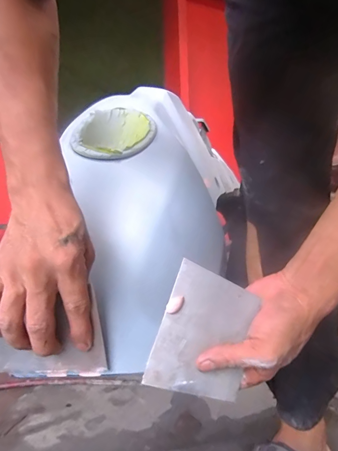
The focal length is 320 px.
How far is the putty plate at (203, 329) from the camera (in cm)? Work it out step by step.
Edge pixels: (219, 275), (183, 393)
Physical span: about 12.0 cm
Span in the image = sqrt((219 - 183)^2 + (393 - 275)^2) = 123 px
Distance = focal length * physical span / span in the image = 320 * 12.0 / 123 = 31.2 cm
